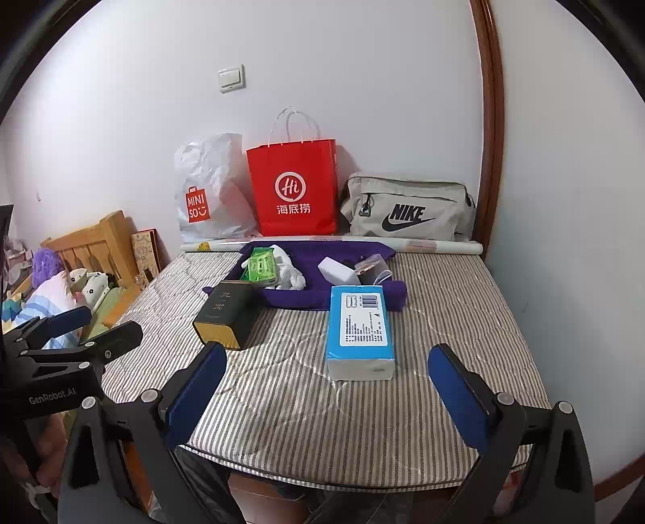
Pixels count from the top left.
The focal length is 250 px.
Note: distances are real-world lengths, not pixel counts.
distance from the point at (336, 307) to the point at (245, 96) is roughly 27.2 inches
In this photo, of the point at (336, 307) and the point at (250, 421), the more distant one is the point at (336, 307).
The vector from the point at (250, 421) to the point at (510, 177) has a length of 33.3 inches.
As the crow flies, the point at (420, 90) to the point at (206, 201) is 27.7 inches.
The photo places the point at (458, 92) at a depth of 20.7 inches.
